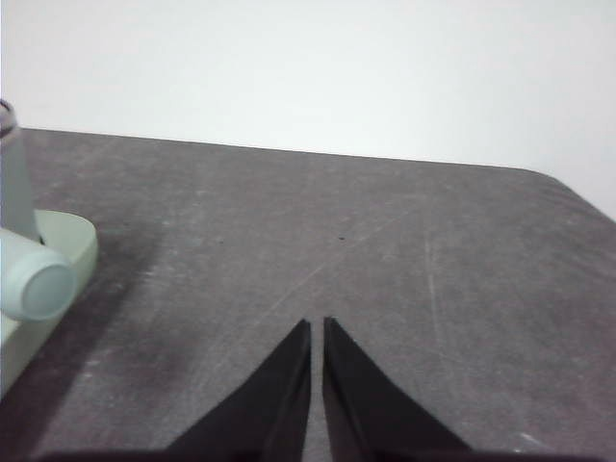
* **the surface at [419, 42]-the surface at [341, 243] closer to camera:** surface at [341, 243]
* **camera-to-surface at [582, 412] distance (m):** 0.288
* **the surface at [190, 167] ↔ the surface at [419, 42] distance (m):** 0.378
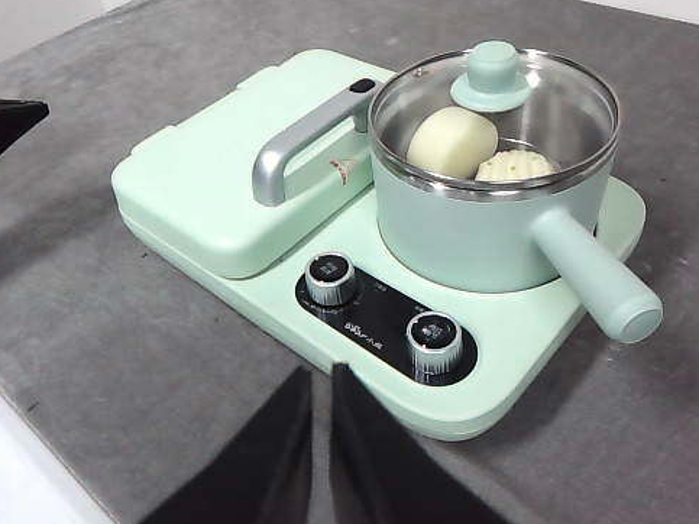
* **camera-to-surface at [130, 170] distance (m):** 0.509
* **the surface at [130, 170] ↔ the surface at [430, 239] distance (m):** 0.251
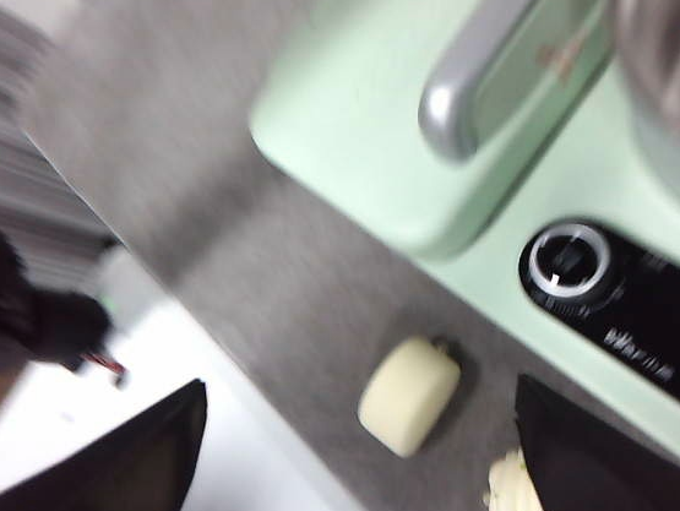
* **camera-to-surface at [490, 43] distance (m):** 0.232
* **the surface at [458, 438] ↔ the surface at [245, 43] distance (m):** 0.385
